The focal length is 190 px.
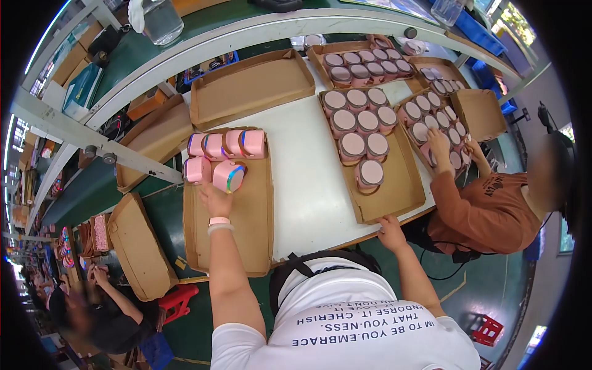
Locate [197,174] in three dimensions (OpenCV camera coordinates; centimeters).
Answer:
(-30.9, -5.6, 58.5)

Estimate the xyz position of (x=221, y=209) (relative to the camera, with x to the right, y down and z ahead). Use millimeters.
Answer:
(-179, 49, 478)

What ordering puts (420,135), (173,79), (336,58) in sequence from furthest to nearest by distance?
(173,79)
(336,58)
(420,135)

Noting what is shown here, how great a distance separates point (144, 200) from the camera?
26.89 inches

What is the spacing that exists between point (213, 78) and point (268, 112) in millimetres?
377

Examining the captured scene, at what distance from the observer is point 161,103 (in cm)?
65.6

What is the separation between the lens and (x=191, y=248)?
23.71 inches

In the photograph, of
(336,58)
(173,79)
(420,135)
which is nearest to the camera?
(420,135)

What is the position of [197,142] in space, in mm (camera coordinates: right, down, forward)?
(-329, -173, 607)

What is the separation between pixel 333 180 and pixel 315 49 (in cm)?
62.7

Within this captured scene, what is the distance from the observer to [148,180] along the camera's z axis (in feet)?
2.16

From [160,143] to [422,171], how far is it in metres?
1.08

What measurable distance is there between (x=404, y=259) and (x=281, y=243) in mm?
399

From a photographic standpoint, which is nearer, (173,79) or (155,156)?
(155,156)

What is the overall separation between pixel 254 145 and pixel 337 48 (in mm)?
672

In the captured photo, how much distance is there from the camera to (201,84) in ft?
2.37

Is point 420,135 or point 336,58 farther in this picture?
point 336,58

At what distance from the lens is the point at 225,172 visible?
56.6 cm

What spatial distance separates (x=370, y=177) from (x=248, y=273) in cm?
49.1

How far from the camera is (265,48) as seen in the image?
0.80m

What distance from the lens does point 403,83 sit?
70.4 cm

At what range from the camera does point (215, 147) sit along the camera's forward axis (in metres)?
0.60
